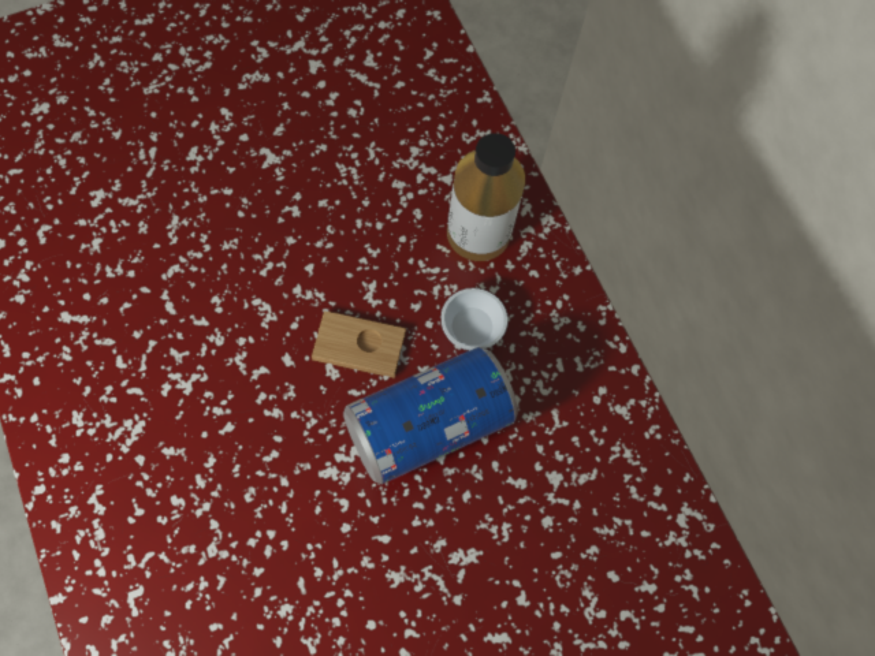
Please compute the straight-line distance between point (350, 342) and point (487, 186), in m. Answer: 0.172
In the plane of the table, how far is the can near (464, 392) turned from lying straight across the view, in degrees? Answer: 27
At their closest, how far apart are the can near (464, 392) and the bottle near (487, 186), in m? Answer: 0.094
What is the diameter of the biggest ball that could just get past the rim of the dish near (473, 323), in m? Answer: 0.049
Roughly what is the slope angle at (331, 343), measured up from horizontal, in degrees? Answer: 0
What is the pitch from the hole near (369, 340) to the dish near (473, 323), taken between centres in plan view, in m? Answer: 0.088
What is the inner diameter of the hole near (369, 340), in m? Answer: 0.021
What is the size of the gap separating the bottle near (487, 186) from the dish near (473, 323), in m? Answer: 0.035
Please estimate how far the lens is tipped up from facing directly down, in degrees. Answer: 22
